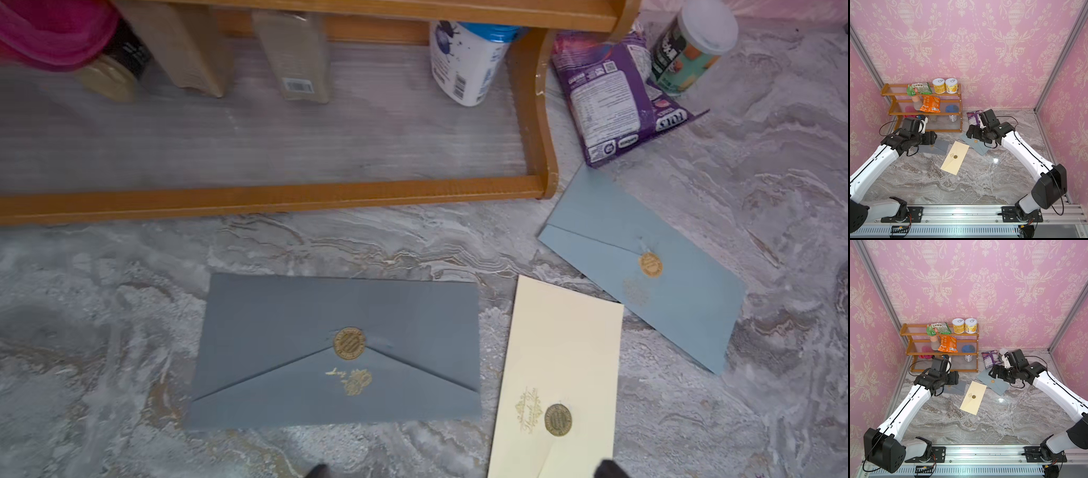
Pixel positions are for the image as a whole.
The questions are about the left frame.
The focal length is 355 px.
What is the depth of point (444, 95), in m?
0.368
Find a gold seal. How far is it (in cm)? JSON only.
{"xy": [558, 420], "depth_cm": 31.1}
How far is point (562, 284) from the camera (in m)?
0.347
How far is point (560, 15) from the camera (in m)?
0.213
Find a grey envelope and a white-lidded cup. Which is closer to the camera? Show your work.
Grey envelope: pixel (337, 349), depth ≈ 28.8 cm
White-lidded cup: pixel (693, 43), depth ≈ 37.8 cm
Depths: 28.8 < 37.8
Closer to the camera: grey envelope
